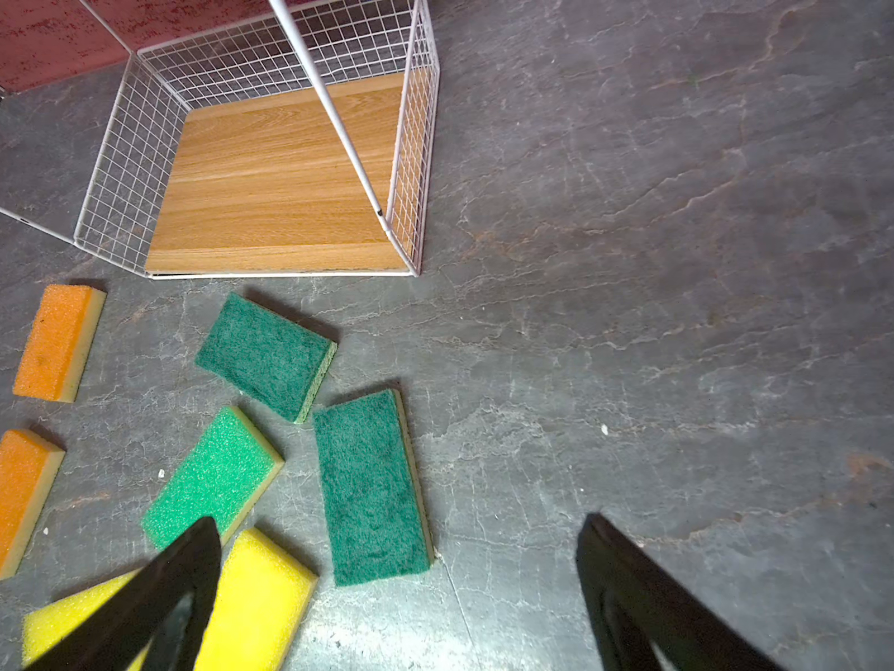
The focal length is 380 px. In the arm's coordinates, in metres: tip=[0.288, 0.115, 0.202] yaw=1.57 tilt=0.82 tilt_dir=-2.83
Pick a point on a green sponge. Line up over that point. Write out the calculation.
Green sponge: at (375, 511)
Going straight down, the gripper lands at: (475, 484)
Gap right in the image ≈ -0.068 m
Gap up in the image ≈ -0.015 m
Image right, in the arm's axes = (cos(yaw), sin(yaw)) = (cos(1.57), sin(1.57)) = (0.001, 1.000)
Image up, in the arm's axes = (-sin(yaw), cos(yaw)) = (-1.000, 0.001)
Move = gap right × image right + gap up × image up = -0.068 × (0.001, 1.000) + (-0.015) × (-1.000, 0.001) = (0.015, -0.068) m
Goal = tip + move = (0.288, 0.115) + (0.015, -0.068) = (0.303, 0.047) m
Distance to move = √(0.015² + (-0.068)²) = 0.070 m
Lined up before the move (within 0.02 m)? 0.070 ≥ 0.02, so no
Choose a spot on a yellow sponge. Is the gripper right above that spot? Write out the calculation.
Yellow sponge: at (51, 623)
Going straight down, the gripper lands at: (475, 484)
Gap right in the image ≈ -0.357 m
Gap up in the image ≈ -0.104 m
Image right, in the arm's axes = (cos(yaw), sin(yaw)) = (cos(1.57), sin(1.57)) = (0.001, 1.000)
Image up, in the arm's axes = (-sin(yaw), cos(yaw)) = (-1.000, 0.001)
Move = gap right × image right + gap up × image up = -0.357 × (0.001, 1.000) + (-0.104) × (-1.000, 0.001) = (0.104, -0.357) m
Goal = tip + move = (0.288, 0.115) + (0.104, -0.357) = (0.392, -0.242) m
Distance to move = √(0.104² + (-0.357)²) = 0.372 m
Lined up (within 0.02 m)? 0.372 ≥ 0.02, so no
